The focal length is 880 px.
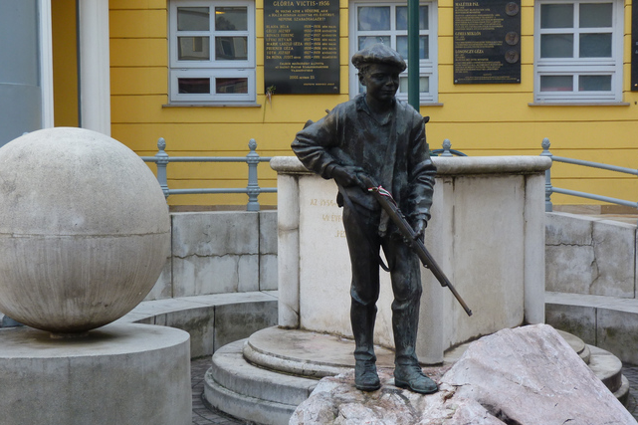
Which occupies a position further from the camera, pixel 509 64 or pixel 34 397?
pixel 509 64

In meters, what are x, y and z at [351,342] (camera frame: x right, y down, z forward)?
(0.25, 1.01, 6.82)

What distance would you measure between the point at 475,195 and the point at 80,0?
778cm

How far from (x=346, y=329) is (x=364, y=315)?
2.52 metres

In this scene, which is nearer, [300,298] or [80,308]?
[80,308]

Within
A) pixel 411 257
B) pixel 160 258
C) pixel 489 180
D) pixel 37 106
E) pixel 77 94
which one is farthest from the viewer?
pixel 77 94

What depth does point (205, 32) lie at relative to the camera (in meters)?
13.3

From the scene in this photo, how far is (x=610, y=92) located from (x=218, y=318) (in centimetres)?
731

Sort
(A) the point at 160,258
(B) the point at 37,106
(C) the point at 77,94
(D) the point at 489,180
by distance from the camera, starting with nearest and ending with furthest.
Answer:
(A) the point at 160,258 < (D) the point at 489,180 < (B) the point at 37,106 < (C) the point at 77,94

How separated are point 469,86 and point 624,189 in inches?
107

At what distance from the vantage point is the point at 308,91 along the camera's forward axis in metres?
13.1

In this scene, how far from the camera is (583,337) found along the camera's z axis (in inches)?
330

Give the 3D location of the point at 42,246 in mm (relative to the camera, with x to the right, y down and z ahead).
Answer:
(-1462, 179, 4694)

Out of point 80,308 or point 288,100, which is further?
point 288,100

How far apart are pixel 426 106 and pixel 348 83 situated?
1209 millimetres

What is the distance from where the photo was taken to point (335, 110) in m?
4.38

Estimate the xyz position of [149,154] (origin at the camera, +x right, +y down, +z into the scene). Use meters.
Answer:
(-2.50, -0.85, 13.11)

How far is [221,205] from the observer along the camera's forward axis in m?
13.1

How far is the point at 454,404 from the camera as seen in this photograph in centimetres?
398

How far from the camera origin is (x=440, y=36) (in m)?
12.9

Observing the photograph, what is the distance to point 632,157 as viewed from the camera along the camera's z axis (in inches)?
505

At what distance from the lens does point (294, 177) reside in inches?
288

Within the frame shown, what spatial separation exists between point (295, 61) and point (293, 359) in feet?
24.6
